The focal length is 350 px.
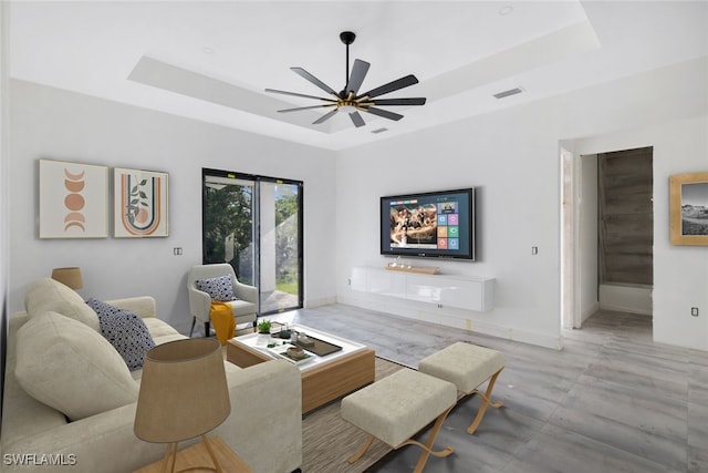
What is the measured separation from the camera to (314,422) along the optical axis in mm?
2490

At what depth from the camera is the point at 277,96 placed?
181 inches

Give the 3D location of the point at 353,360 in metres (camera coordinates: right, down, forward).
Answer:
(0.00, 1.02, 2.89)

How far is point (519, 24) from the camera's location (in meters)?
3.03

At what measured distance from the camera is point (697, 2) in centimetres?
241

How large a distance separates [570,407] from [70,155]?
17.5 ft

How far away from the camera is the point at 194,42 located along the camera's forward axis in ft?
10.6

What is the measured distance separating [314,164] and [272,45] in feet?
9.51

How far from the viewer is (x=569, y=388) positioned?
9.80 ft

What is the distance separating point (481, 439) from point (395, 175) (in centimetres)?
403

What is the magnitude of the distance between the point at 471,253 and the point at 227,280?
3.26 metres

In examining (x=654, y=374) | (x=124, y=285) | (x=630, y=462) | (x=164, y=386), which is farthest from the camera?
(x=124, y=285)

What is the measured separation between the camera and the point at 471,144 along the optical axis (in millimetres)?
4691

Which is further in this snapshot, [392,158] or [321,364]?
[392,158]

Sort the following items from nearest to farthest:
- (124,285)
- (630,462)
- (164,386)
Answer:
(164,386) → (630,462) → (124,285)

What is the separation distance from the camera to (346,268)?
638 centimetres

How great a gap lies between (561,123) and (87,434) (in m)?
4.64

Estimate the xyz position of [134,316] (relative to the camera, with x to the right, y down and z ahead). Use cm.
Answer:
(-150, 54, 239)

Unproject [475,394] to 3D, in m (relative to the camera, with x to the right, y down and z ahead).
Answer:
(0.99, 1.30, 2.86)

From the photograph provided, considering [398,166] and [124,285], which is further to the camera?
[398,166]

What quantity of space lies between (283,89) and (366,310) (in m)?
3.58

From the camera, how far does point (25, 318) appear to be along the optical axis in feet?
7.88

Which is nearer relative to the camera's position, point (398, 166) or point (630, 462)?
point (630, 462)
